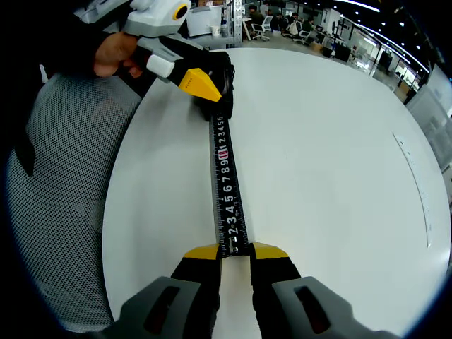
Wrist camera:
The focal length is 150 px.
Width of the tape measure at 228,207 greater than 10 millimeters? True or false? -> True
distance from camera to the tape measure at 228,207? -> 12.5 centimeters
